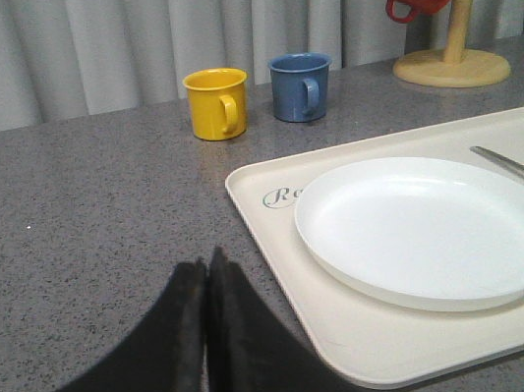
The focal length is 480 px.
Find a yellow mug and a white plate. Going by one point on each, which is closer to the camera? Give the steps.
Yellow mug: at (216, 96), depth: about 55.8 cm
White plate: at (420, 233), depth: about 38.2 cm
Comparison: 38.2 < 55.8
Closer: white plate
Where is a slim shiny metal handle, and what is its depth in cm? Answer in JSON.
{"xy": [500, 160], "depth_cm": 47.0}
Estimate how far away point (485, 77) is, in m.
0.65
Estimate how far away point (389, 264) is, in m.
0.35
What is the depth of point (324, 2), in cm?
73.0
